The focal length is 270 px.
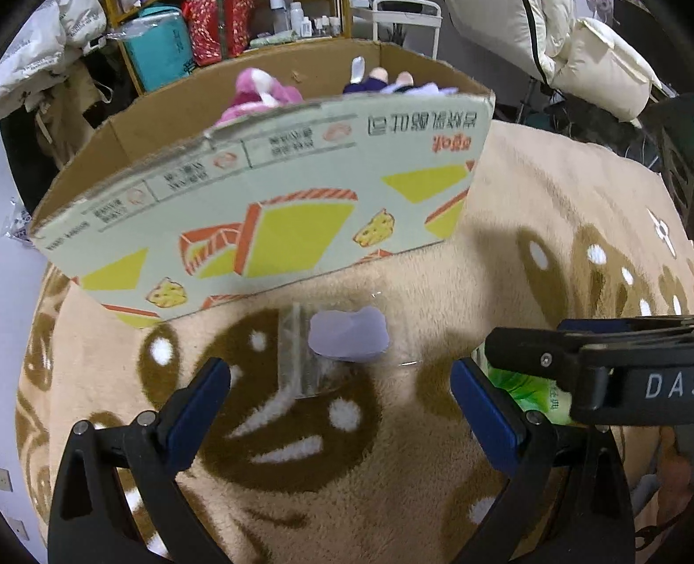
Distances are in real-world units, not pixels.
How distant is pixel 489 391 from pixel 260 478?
0.414 feet

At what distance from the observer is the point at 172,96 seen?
0.14 meters

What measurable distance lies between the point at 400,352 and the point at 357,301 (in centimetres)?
4.0

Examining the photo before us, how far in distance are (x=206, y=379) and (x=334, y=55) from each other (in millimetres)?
237

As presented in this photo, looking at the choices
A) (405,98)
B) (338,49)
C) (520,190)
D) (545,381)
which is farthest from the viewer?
(520,190)

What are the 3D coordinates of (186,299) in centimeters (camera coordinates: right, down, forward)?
(-9.7, 1.1, 14.4)

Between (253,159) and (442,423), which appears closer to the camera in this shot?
(253,159)

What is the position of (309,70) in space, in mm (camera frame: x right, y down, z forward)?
(-30, -172, 171)

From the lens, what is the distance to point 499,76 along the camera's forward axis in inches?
35.55

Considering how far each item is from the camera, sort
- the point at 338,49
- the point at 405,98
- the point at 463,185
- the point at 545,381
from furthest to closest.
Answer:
the point at 338,49
the point at 463,185
the point at 545,381
the point at 405,98

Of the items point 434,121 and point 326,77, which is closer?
point 434,121

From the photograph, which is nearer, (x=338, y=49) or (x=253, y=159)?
(x=253, y=159)

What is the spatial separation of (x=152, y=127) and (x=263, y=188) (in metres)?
0.16

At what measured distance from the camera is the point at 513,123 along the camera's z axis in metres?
0.83

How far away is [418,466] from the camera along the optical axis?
0.12 m

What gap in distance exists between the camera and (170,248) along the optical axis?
0.354 ft

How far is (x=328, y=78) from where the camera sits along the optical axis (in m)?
0.18

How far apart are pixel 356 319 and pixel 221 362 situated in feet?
0.24

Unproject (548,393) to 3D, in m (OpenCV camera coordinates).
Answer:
(0.109, 0.060, 0.108)

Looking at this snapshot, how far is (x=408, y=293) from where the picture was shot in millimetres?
170

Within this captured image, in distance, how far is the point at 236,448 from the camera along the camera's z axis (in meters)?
0.12

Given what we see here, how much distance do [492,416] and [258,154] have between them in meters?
0.12

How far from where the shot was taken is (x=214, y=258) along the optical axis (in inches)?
4.94
